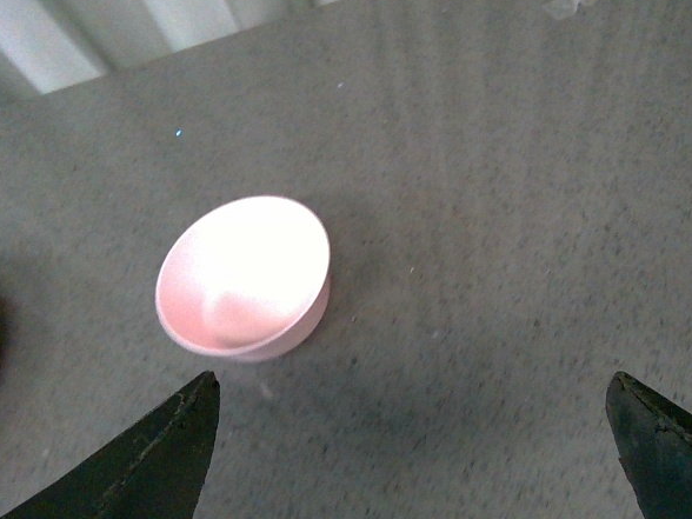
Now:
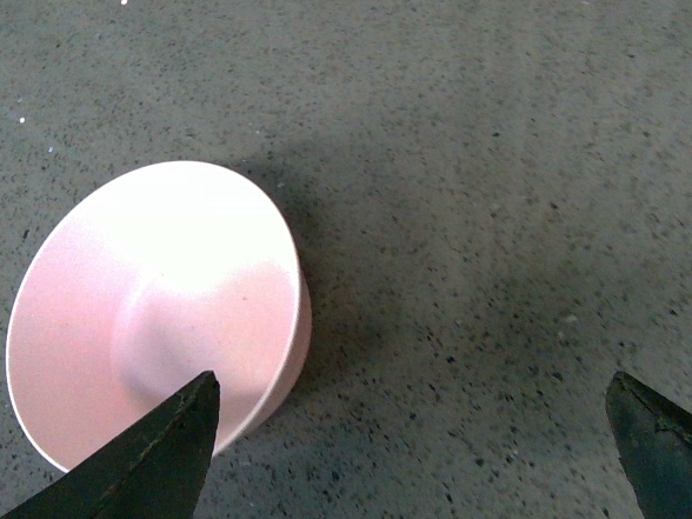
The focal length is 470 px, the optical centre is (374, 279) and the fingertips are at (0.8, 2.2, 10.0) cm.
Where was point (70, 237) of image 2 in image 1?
[189, 244]
